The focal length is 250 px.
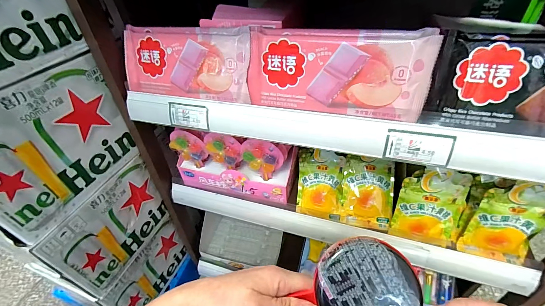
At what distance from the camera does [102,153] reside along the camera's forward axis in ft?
1.302

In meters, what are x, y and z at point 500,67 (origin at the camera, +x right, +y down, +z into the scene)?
(0.201, -0.075, 0.224)

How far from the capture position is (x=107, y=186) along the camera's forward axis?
40.8cm

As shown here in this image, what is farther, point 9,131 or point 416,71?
point 9,131

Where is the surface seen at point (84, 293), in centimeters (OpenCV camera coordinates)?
(-30.7, 23.0, 41.7)

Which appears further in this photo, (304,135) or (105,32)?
(105,32)

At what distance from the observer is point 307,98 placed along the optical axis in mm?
293

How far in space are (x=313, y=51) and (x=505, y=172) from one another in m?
0.225

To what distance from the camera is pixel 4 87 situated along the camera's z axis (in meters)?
0.288

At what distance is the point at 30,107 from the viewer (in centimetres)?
30.7

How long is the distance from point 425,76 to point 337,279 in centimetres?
21.0

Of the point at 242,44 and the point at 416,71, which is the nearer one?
the point at 416,71

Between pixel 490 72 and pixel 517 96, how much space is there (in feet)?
0.104

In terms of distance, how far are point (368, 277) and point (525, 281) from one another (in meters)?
0.288

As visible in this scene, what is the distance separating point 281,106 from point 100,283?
419mm

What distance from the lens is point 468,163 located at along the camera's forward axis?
258mm

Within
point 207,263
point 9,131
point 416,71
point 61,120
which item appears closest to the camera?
point 416,71

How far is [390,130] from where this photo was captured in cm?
27.1

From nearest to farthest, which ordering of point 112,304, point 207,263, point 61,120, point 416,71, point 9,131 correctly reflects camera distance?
point 416,71 → point 9,131 → point 61,120 → point 112,304 → point 207,263

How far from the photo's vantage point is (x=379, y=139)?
0.913 feet

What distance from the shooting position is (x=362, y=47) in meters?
0.252

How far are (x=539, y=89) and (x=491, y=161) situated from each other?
71mm

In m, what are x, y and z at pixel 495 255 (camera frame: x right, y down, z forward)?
(0.312, 0.144, 0.357)
